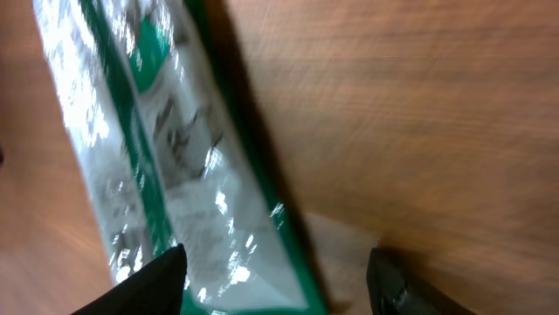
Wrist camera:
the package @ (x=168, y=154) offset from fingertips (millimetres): left: 47 / up: 22 / forward: 39
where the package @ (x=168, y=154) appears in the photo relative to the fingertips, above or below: above
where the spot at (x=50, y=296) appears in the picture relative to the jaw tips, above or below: below
